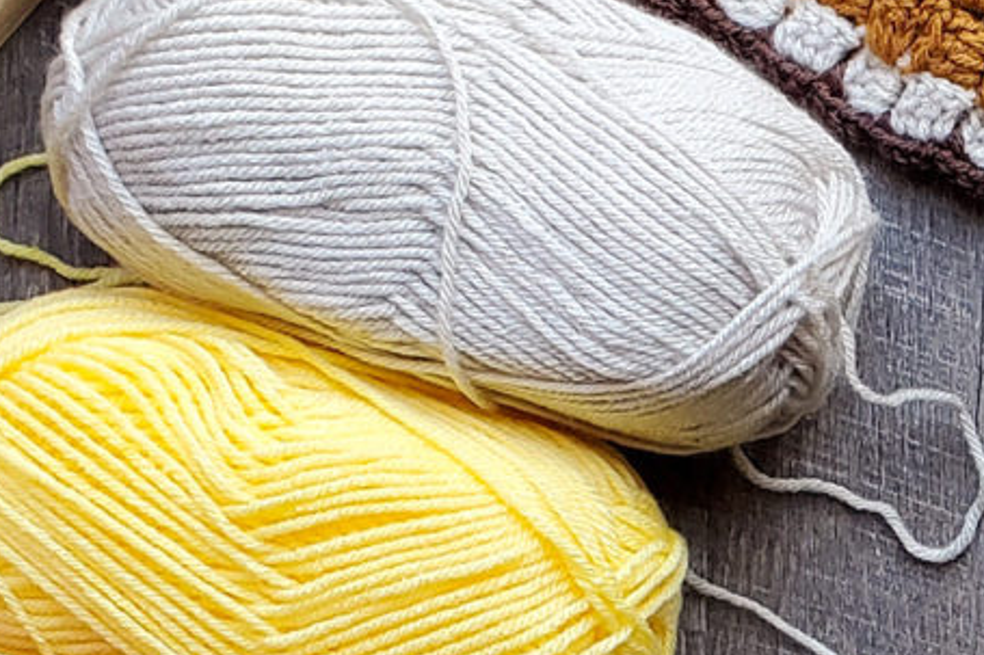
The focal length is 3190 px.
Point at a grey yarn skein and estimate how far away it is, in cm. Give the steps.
Location: (461, 178)
Edges: (61, 46), (853, 305)
Apparent size = sqrt((853 - 61)^2 + (305 - 46)^2) = 833 px
Actual size ≈ 23.9 cm
Distance from the camera = focal length * actual size / apparent size = 3190 * 23.9 / 833 = 91.5 cm
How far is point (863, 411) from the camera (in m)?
0.998
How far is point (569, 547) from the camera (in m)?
0.918
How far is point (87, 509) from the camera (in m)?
0.903
